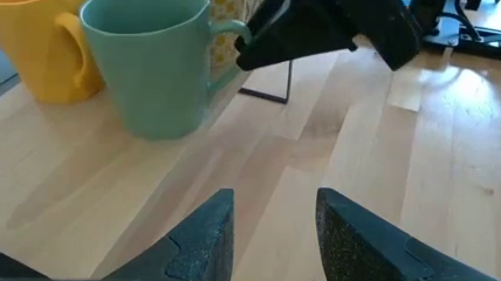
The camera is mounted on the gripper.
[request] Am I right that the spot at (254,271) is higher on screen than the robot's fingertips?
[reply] No
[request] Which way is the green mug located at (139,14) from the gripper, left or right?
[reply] Left
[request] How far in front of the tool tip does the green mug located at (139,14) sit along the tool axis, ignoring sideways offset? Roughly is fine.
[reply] 0.22 m
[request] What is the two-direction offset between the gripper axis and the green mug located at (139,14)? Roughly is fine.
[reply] 0.09 m left, 0.04 m up
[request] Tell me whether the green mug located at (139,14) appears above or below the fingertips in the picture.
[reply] Above
